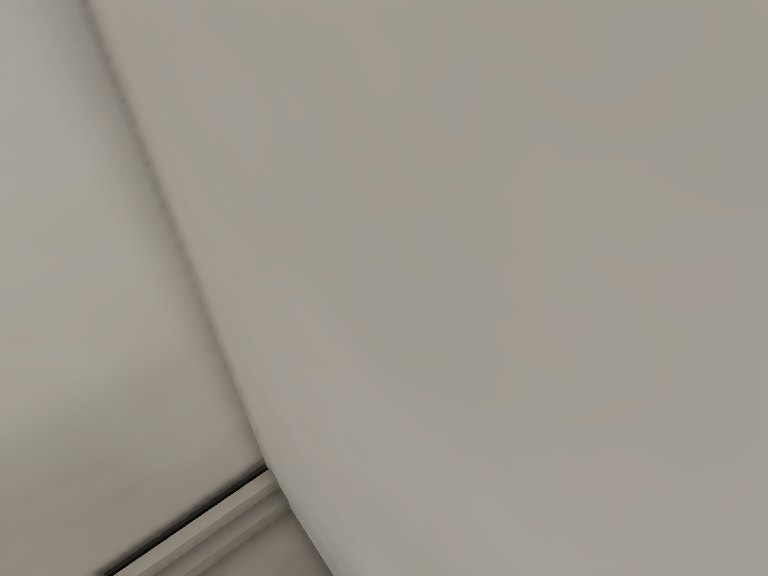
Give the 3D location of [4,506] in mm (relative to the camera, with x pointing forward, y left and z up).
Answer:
(648, 413, -238)

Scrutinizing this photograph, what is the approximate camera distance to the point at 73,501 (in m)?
0.75

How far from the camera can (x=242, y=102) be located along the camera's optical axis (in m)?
0.17

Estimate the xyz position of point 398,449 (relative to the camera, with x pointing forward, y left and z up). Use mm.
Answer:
(228, -6, -62)

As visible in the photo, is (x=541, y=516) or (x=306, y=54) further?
(x=541, y=516)

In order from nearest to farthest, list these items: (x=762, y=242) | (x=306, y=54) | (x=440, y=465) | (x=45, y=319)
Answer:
1. (x=762, y=242)
2. (x=306, y=54)
3. (x=440, y=465)
4. (x=45, y=319)

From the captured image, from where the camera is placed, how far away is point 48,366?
0.51 metres

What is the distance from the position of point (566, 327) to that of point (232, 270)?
0.27m

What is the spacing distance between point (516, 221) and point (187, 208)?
30.4 cm

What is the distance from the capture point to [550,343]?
10.2cm

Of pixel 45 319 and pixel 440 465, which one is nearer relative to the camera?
pixel 440 465

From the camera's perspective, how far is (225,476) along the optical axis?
1.08 m

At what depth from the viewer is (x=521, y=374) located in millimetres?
116

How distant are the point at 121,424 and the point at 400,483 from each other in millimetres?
521

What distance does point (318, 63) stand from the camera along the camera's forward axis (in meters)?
0.12

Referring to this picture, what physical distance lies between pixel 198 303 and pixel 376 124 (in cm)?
50.1

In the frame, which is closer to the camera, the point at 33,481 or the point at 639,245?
the point at 639,245

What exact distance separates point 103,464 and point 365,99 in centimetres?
74.1

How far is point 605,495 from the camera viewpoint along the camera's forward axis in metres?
0.11

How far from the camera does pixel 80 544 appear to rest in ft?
2.90

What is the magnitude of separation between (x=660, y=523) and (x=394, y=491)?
186 mm

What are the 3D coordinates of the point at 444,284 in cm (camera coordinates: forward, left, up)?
(12.4, -1.3, 0.1)

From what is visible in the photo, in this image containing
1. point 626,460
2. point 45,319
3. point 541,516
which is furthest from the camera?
point 45,319
